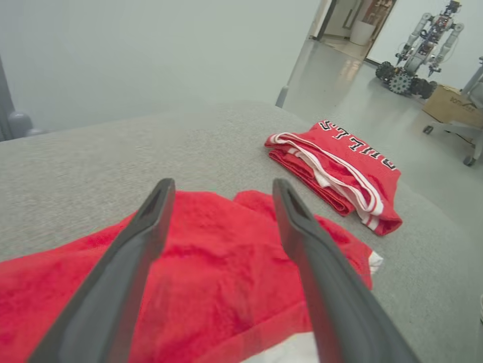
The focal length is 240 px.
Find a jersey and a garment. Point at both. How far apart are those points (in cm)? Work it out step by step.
Jersey: pixel (336, 166), depth ≈ 34.1 cm
Garment: pixel (216, 262), depth ≈ 16.9 cm
Gap in the image plane ≈ 18.1 cm
Depth gap = 34.1 - 16.9 = 17.2 cm
Distance = sqrt(gap in the image plane^2 + depth gap^2) = sqrt(18.1^2 + 17.2^2) = 25.0 cm
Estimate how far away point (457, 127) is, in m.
2.070
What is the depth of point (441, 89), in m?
2.210
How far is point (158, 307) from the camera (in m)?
0.138
